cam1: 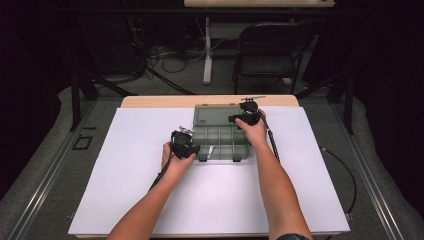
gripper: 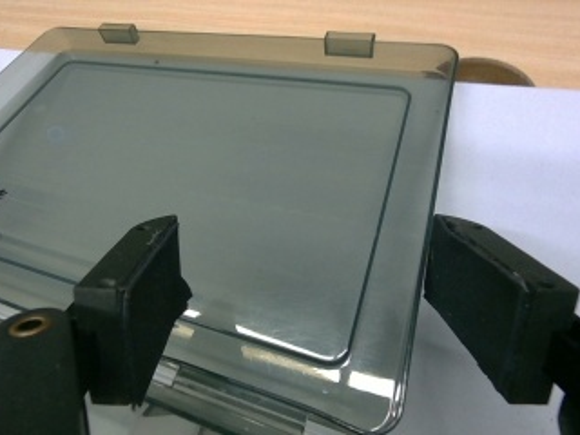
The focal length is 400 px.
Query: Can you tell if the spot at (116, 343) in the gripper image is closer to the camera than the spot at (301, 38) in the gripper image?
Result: Yes.
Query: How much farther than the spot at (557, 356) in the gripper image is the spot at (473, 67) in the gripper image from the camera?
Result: 0.122 m.
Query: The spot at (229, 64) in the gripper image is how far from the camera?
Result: 0.177 m.
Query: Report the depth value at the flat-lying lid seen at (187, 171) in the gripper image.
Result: 0.149 m.
